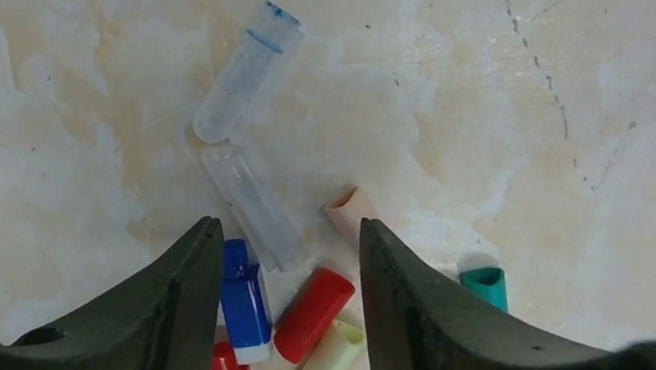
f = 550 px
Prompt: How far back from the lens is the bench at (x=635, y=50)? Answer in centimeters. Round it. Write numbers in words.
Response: sixteen centimetres

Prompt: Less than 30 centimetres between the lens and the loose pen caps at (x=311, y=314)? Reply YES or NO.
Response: YES

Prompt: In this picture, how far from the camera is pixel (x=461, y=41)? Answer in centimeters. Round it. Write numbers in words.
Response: sixteen centimetres

